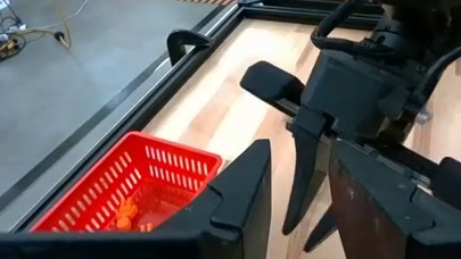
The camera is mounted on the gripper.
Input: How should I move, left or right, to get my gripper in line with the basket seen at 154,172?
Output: left
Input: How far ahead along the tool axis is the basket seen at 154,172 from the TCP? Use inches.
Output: 9.3
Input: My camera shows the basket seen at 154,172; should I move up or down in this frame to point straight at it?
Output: down
